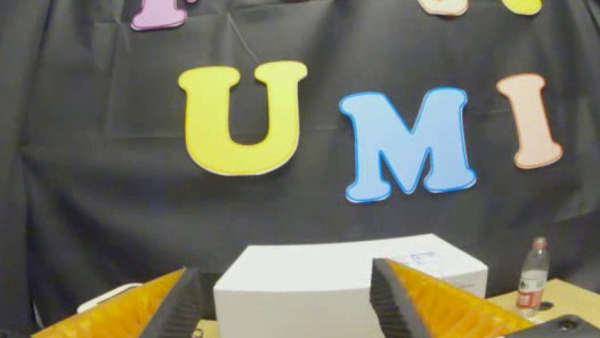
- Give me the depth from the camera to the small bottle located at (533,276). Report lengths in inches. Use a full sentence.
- Relative to the camera, the small bottle located at (533,276) sits at a depth of 26.8 inches.
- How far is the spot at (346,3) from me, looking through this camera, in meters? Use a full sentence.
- The depth of the spot at (346,3) is 0.988 meters.
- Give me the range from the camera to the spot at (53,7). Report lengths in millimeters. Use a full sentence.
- Seen from the camera, the spot at (53,7) lies at a depth of 939 millimeters.
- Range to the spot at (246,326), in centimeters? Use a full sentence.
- In this image, the depth of the spot at (246,326) is roughly 53.9 centimeters.
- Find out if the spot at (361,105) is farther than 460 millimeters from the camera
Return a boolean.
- true
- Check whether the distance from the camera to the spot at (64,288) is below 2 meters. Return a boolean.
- true
